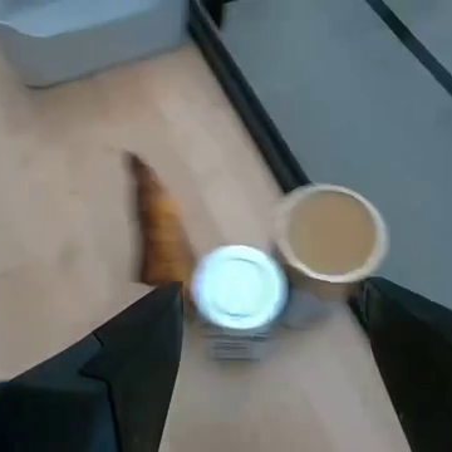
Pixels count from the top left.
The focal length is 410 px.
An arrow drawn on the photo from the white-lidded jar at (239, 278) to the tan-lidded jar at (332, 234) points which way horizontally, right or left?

right

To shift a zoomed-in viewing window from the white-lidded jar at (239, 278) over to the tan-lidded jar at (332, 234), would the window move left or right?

right

